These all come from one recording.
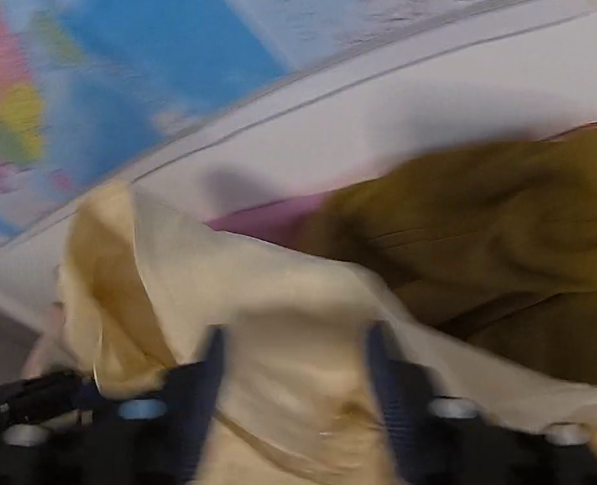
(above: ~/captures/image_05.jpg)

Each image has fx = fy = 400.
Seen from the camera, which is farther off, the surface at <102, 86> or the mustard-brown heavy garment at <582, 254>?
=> the surface at <102, 86>
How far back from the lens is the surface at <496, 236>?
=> 0.16m
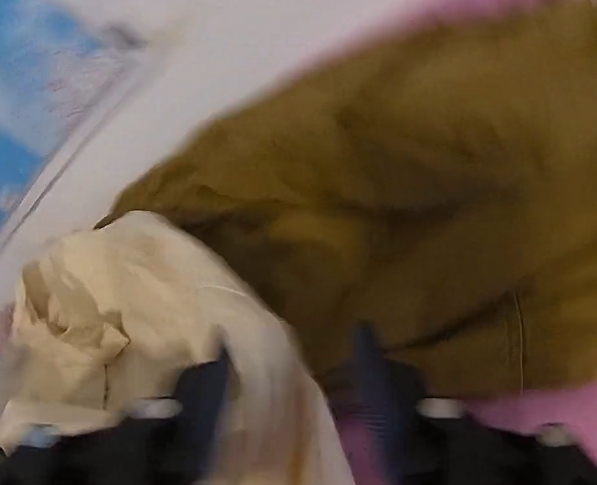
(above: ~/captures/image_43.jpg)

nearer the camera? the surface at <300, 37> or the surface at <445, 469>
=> the surface at <445, 469>
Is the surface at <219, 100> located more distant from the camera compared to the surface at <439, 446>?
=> yes
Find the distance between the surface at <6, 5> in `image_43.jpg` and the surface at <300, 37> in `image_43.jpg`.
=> 0.26m
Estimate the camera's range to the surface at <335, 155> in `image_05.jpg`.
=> 0.24m
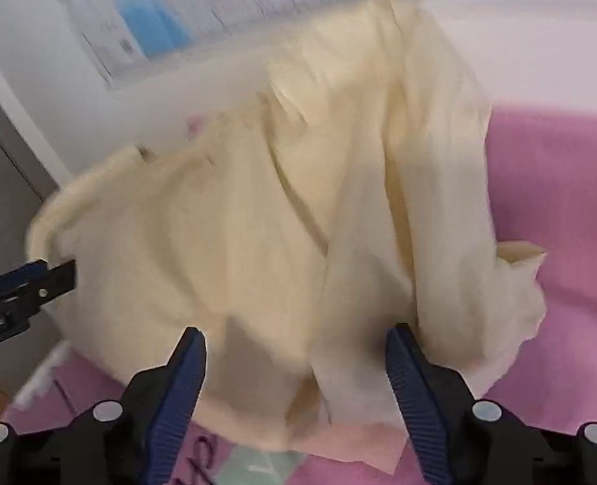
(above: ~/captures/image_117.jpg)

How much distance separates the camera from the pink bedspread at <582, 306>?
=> 0.24m
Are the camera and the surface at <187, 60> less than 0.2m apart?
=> no
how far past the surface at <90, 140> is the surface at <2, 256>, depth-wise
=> 0.29m
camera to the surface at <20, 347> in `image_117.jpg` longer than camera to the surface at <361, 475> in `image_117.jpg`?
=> yes
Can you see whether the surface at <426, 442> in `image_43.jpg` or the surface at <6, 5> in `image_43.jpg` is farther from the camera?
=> the surface at <6, 5> in `image_43.jpg`
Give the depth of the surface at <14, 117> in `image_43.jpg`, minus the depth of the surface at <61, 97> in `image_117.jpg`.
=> -0.35m
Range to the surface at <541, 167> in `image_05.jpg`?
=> 0.16m
